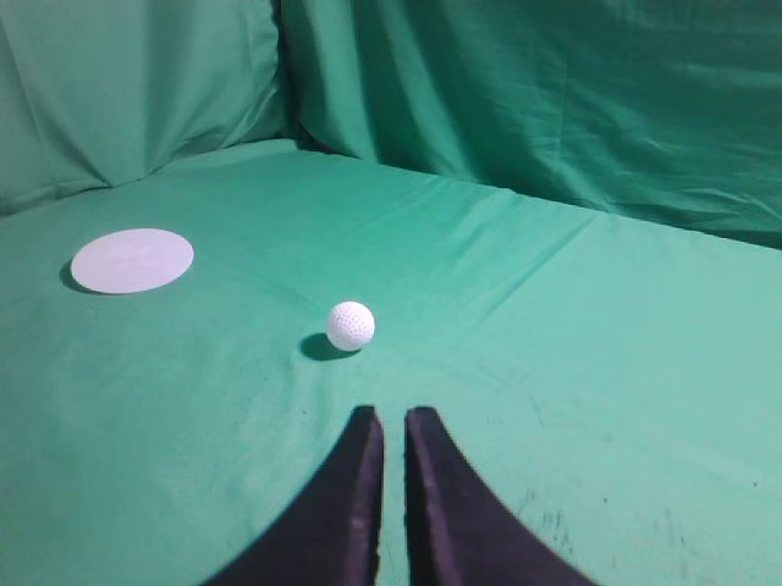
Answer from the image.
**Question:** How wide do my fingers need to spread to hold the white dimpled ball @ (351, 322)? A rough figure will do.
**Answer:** around 4 centimeters

